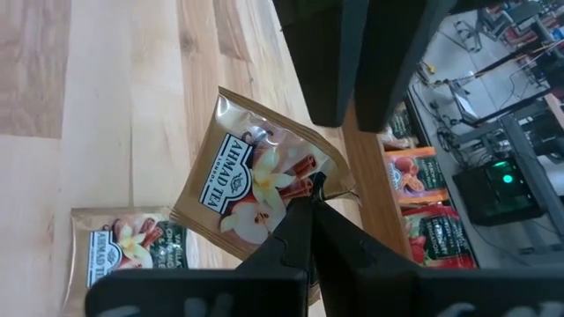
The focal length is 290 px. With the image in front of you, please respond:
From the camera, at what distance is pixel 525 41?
250.6cm

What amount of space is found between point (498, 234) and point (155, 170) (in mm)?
3285

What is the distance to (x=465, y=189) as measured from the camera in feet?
8.241

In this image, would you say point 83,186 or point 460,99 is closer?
point 83,186

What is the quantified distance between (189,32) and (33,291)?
0.252 m

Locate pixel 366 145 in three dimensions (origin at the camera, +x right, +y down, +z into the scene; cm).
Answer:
(10.3, -1.8, 35.3)

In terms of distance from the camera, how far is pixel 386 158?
0.334m

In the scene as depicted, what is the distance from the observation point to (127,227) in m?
0.190

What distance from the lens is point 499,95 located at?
295.4 cm

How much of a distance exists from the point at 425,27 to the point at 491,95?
3.704 metres

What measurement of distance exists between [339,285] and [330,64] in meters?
0.063

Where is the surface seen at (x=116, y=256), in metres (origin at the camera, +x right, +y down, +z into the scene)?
(-0.105, 0.061, 0.179)

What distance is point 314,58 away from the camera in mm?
92

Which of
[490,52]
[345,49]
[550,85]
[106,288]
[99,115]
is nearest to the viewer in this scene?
[106,288]

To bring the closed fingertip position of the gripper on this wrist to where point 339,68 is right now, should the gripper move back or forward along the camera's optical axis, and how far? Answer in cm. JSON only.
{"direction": "back", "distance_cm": 2.2}

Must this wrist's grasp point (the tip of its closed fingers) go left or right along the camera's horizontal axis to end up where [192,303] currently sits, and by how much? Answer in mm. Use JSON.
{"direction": "left", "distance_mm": 22}

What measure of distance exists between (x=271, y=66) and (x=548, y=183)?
285.0 cm

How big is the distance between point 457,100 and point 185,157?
3.622 meters

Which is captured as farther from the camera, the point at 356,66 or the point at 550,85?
the point at 550,85

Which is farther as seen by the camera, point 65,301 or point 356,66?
point 65,301

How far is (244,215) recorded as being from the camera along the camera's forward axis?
0.378ft

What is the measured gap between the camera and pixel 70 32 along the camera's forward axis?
0.223 m

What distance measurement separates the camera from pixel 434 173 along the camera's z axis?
1.104 ft

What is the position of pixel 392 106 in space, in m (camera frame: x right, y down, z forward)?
(0.040, -0.020, 0.105)

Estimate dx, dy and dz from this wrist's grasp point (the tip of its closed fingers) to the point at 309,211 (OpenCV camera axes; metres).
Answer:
(-0.002, -0.002, -0.016)

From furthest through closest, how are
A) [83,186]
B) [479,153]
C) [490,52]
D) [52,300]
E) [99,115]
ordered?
[490,52]
[479,153]
[99,115]
[83,186]
[52,300]

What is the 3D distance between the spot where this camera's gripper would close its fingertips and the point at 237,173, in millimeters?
32
